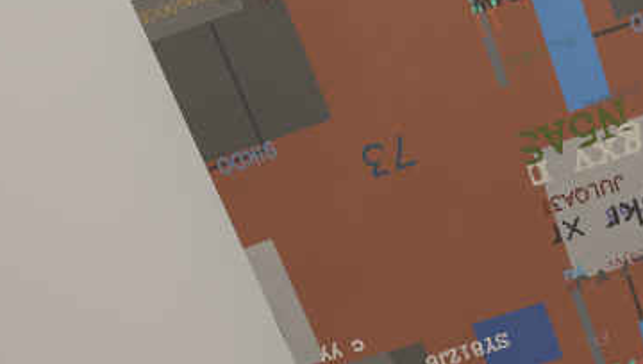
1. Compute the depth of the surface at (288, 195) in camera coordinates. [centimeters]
Roughly 22.7 cm.
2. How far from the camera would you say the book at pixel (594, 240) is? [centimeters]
Roughly 21.6 cm.
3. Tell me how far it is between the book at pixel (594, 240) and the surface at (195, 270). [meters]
Roughly 0.104 m.
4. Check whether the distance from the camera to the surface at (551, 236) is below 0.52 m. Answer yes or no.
Yes.
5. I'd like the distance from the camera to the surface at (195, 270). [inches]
Roughly 10.0 in.
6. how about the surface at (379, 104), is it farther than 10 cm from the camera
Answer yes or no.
Yes.
